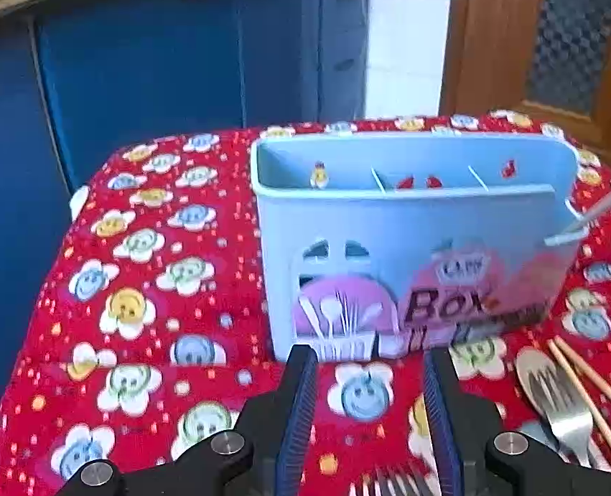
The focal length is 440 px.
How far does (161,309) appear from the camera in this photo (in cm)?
28.9

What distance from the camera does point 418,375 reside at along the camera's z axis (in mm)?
237

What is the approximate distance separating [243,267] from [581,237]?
225 mm

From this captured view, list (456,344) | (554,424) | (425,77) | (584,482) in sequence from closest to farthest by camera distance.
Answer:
(584,482) < (554,424) < (456,344) < (425,77)

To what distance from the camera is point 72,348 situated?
0.264 metres

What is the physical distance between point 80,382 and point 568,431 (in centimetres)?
27.7

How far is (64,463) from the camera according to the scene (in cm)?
19.4

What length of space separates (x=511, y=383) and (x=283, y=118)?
3.370 ft

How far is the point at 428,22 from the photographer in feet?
4.449

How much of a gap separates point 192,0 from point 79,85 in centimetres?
27.9

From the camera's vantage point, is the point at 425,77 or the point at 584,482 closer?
the point at 584,482

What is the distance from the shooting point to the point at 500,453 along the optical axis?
0.229ft

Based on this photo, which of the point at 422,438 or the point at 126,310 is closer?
the point at 422,438

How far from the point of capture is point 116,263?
0.316 metres

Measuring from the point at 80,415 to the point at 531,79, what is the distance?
5.035 ft

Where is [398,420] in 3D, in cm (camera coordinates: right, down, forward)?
(4.6, 9.0, 21.4)

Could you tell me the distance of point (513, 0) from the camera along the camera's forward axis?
1.149 meters

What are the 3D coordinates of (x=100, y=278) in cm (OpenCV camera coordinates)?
(-15.1, 2.2, 30.0)

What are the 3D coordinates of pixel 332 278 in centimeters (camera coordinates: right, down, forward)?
(1.2, 1.5, 21.0)

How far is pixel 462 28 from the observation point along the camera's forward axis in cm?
128.5

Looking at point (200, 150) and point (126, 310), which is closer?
point (126, 310)

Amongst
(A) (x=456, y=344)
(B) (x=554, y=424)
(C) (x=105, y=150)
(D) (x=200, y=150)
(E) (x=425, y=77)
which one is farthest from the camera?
(E) (x=425, y=77)

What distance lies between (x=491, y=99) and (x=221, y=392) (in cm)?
145.8
